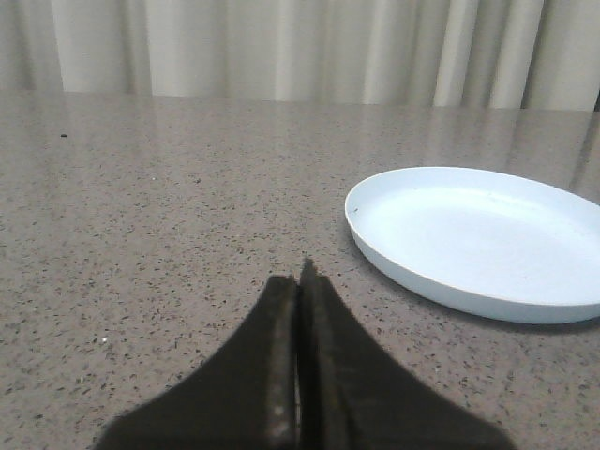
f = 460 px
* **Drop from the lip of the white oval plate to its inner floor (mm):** 19 mm
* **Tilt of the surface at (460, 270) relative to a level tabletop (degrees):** 1°
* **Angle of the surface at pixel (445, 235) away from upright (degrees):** 90°
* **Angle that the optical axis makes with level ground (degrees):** 28°
